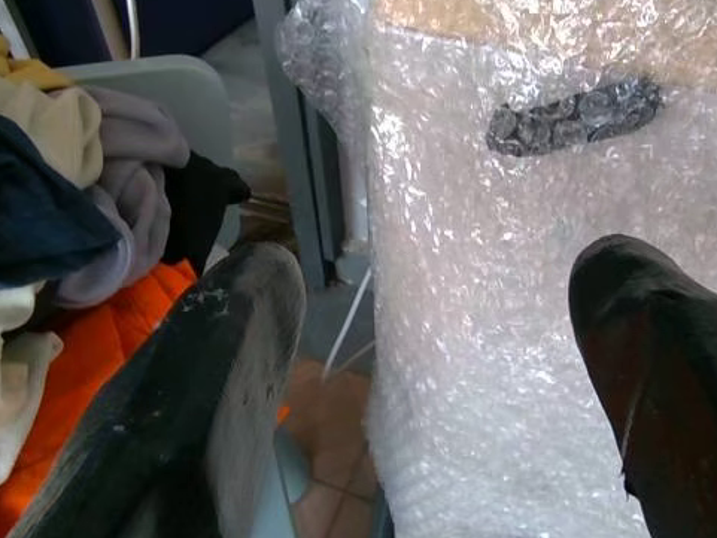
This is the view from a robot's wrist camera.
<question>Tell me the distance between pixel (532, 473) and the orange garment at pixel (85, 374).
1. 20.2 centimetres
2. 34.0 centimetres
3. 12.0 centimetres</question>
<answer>1.</answer>
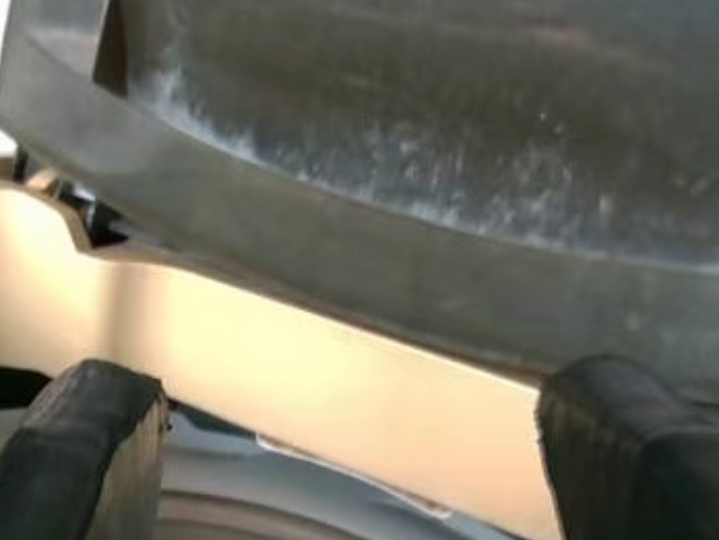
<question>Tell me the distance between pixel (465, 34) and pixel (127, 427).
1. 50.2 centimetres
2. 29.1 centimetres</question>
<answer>2.</answer>
